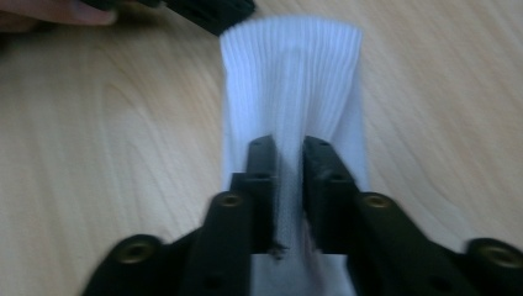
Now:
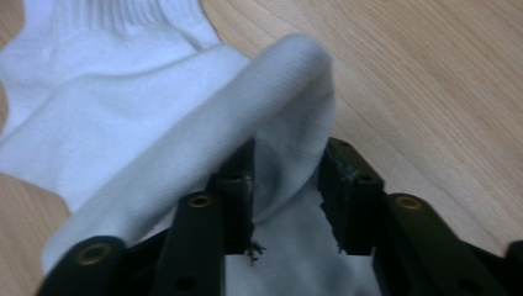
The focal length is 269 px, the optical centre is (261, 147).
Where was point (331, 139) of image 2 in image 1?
on the gripper
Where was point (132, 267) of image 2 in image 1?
on the gripper
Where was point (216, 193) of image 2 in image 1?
on the gripper
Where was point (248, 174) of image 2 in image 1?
on the gripper
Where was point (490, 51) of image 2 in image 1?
out of view
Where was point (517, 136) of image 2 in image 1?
out of view
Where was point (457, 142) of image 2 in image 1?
out of view
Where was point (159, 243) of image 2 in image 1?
on the gripper
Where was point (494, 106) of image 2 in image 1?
out of view
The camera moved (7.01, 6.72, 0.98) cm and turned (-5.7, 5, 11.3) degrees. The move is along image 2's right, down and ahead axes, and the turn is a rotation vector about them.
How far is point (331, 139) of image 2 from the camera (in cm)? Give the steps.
Match in image 1: it moves with the camera, so can't triangulate
Depth by eye ≈ 9.4 cm
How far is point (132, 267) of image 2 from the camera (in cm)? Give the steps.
Match in image 1: it moves with the camera, so can't triangulate
Depth by eye ≈ 6.0 cm
